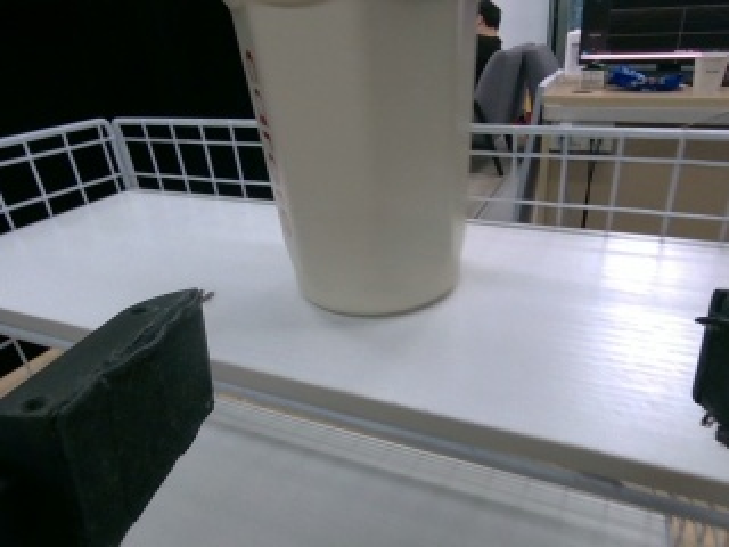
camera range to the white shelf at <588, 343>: 159 millimetres.
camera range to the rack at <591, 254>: 216 millimetres.
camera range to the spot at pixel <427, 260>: 180 millimetres.
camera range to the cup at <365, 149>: 156 millimetres.
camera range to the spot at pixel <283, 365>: 166 millimetres.
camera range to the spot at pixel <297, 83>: 152 millimetres.
